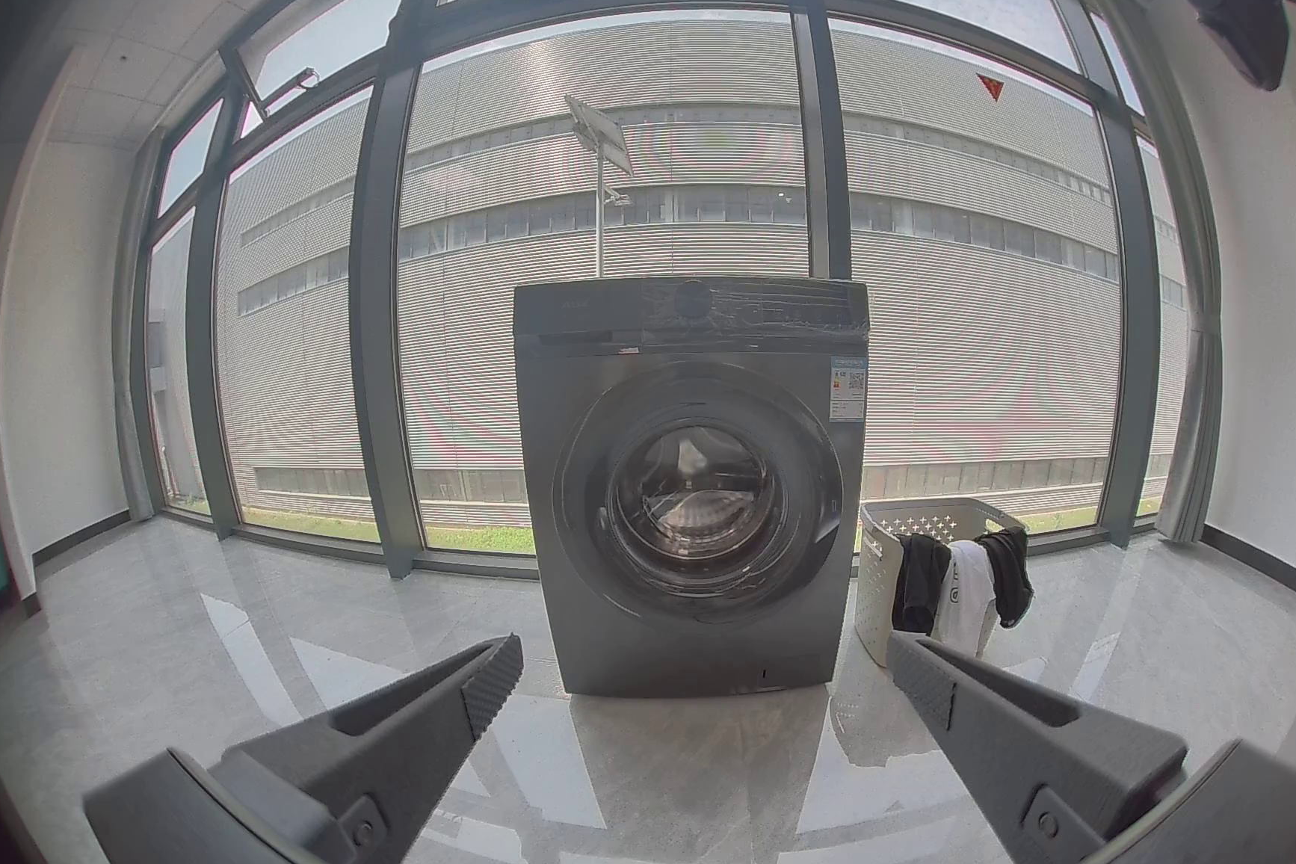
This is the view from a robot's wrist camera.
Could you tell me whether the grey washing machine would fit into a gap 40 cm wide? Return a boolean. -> False
